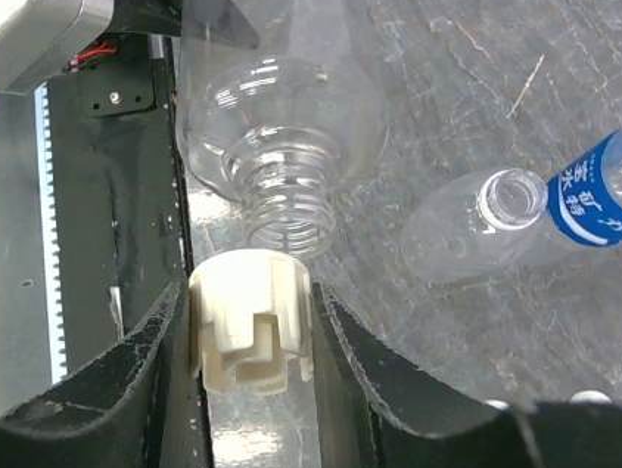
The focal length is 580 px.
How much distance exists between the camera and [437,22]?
0.531m

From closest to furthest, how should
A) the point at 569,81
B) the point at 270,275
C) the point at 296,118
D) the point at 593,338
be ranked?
the point at 270,275 < the point at 296,118 < the point at 593,338 < the point at 569,81

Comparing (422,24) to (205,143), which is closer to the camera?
(205,143)

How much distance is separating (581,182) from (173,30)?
9.82 inches

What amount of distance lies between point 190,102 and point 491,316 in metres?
0.379

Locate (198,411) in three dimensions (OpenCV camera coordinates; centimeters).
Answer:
(-1.4, 2.2, 7.3)

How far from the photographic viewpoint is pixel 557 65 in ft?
1.714

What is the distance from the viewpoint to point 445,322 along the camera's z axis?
489mm

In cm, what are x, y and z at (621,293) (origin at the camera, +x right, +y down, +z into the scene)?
(25.2, 4.8, 49.0)

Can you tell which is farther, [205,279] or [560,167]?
[560,167]

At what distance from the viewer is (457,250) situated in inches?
13.65

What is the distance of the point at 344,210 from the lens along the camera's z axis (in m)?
0.506

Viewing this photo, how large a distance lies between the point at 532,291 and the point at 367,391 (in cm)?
44.5

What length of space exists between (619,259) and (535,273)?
6.9 centimetres

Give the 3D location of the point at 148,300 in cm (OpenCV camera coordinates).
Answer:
(-14.3, 5.8, 49.5)

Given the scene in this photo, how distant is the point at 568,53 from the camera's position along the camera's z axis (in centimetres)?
52.4

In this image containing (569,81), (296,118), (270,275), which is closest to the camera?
(270,275)

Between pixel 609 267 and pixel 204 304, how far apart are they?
0.450 m

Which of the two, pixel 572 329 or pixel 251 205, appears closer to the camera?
pixel 251 205

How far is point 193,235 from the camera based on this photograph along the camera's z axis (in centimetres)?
50.5

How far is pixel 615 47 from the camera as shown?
524 mm

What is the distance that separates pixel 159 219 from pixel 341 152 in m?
0.361

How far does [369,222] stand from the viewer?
1.652 ft
